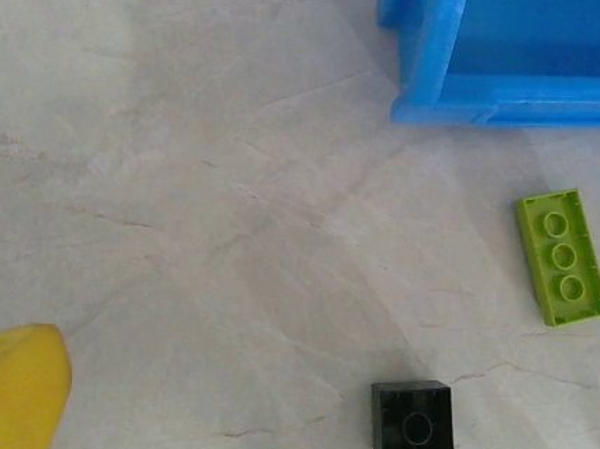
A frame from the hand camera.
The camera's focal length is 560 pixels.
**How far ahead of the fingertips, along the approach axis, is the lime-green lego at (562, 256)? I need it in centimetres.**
15.7

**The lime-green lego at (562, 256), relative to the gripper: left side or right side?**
right

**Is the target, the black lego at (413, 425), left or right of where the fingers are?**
right

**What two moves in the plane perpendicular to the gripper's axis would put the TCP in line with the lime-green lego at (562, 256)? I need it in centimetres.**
11.2 right, then 10.0 down

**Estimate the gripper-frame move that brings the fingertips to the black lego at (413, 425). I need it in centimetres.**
3.1 right, then 14.0 down, then 9.2 forward

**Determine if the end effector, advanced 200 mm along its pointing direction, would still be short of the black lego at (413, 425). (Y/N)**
N

